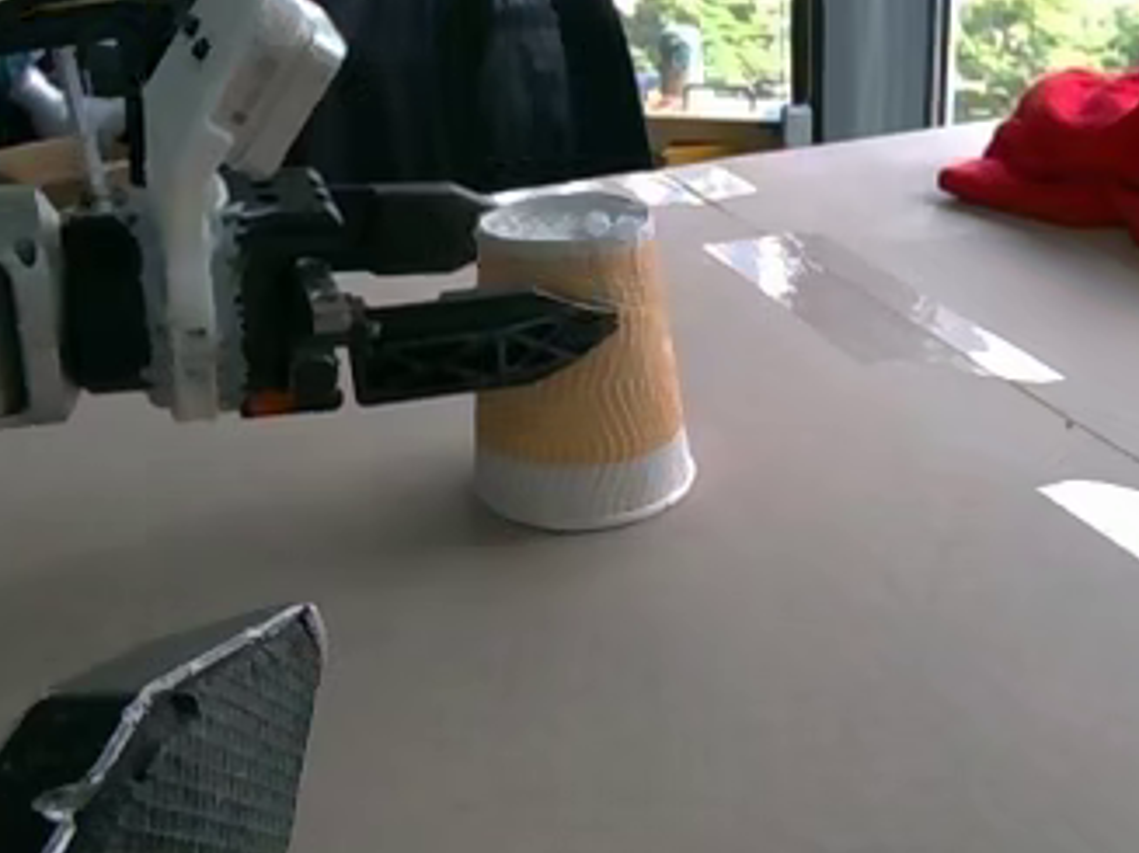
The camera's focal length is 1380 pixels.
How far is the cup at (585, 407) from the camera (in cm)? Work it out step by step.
Real size ≈ 9.8 cm
Endpoints: (585, 193), (585, 527)
Size in the image = 527 - 193 = 334 px
Distance from the camera = focal length × real size / size in the image = 1380 × 9.8 / 334 = 40.5 cm
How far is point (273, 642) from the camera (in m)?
0.092
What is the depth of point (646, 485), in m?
0.406
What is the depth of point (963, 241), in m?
0.637
